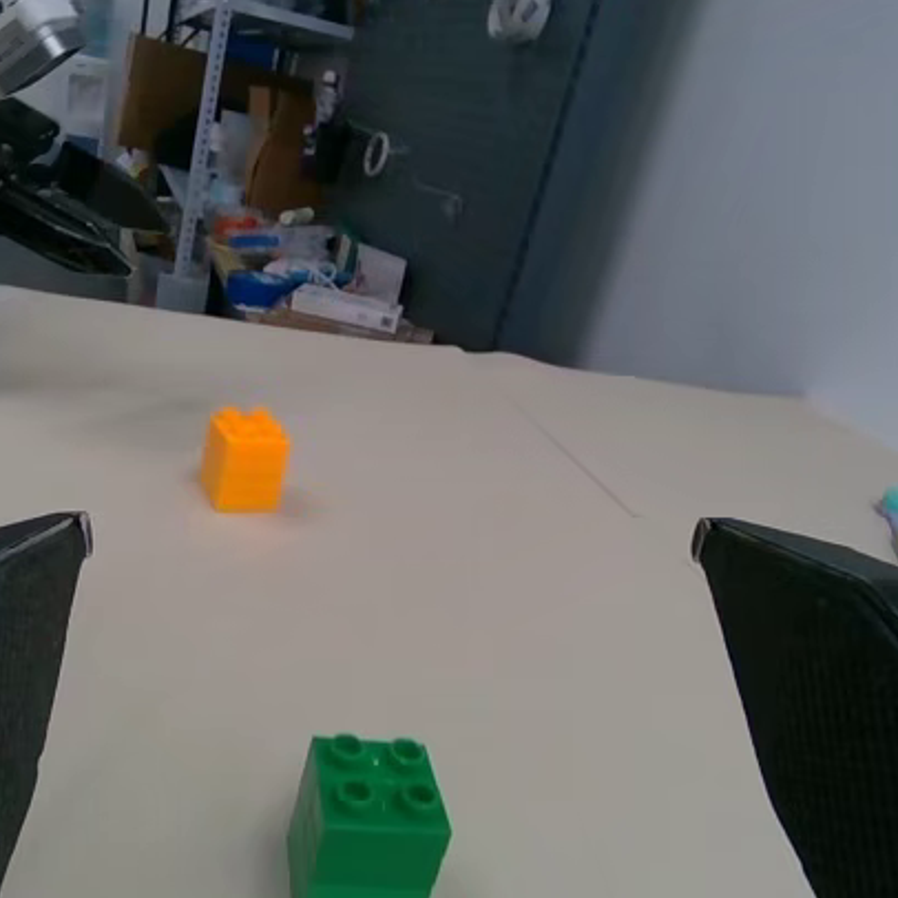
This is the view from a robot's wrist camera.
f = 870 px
If you read the image row by row starting at the top edge, which of the green cube at x=368, y=834 or the small yellow-orange plastic cube at x=246, y=447 comes up first? -> The small yellow-orange plastic cube.
If two balls were rolled at equal speed straight from the camera, one to the green cube at x=368, y=834 and one to the small yellow-orange plastic cube at x=246, y=447, which object would be hit later, the small yellow-orange plastic cube at x=246, y=447 or the green cube at x=368, y=834? -> The small yellow-orange plastic cube.
Is a small rightward camera yaw a good way to centre the small yellow-orange plastic cube at x=246, y=447? -> No.
